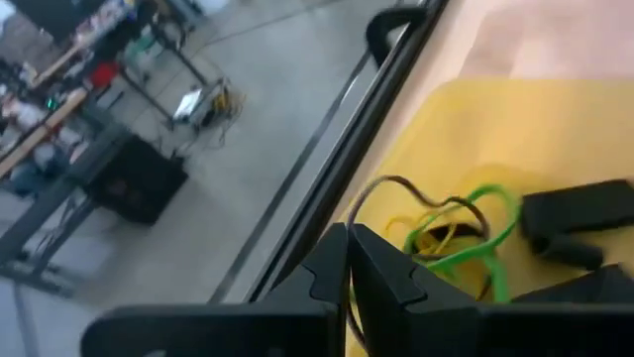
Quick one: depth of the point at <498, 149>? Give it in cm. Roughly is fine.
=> roughly 20 cm
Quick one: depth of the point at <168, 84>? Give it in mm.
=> roughly 3733 mm
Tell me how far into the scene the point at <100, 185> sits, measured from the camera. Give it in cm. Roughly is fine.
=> roughly 207 cm
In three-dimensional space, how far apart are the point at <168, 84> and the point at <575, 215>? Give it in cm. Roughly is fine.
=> roughly 421 cm
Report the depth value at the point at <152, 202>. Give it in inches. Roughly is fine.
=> roughly 90 in
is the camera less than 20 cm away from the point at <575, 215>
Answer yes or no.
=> yes
